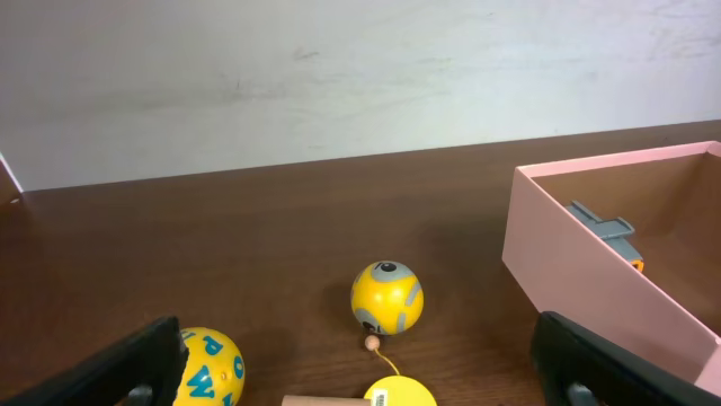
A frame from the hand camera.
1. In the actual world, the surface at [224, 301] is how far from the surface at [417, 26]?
449 millimeters
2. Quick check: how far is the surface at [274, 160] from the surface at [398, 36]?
278 millimeters
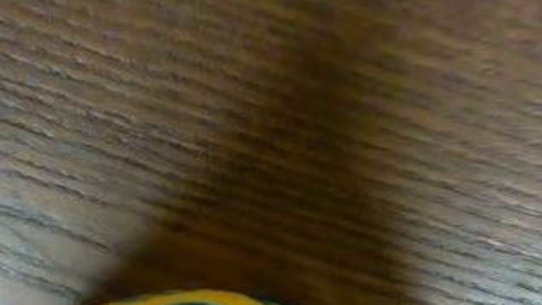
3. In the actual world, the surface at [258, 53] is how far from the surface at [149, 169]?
26 millimeters
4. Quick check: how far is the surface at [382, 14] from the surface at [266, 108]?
21 millimeters
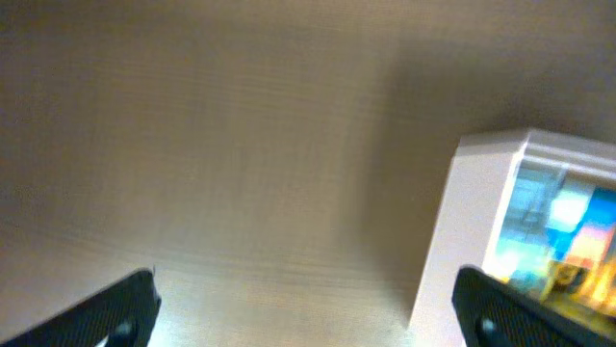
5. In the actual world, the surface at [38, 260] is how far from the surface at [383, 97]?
411 millimeters
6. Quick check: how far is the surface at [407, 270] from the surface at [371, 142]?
135 millimeters
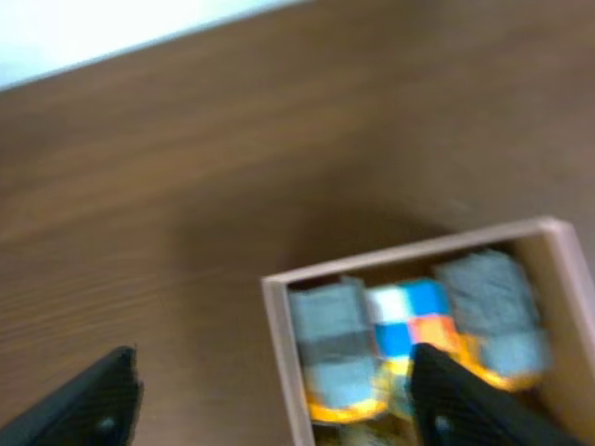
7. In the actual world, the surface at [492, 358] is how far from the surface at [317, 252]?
154 millimeters
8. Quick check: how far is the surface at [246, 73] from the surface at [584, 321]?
335 millimeters
